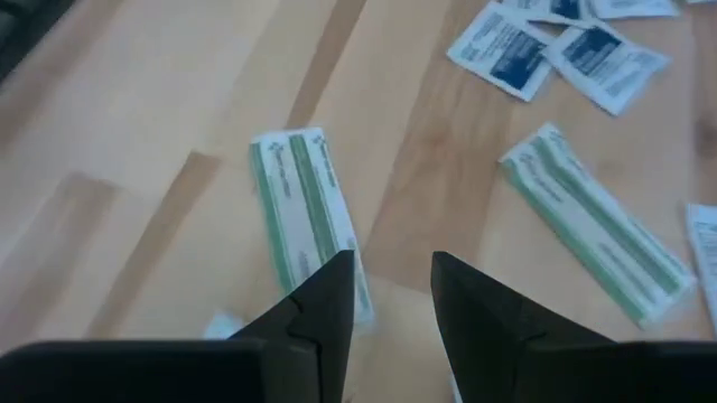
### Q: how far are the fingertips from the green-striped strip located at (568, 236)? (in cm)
Approximately 8.5 cm

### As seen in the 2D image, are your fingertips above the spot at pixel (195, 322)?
Yes

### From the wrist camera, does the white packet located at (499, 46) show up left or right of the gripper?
Right

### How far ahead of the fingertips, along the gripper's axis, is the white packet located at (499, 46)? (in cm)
Approximately 10.5 cm

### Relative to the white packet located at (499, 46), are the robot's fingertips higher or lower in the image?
Lower

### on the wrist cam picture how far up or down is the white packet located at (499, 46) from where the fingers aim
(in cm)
Up: 6.6 cm

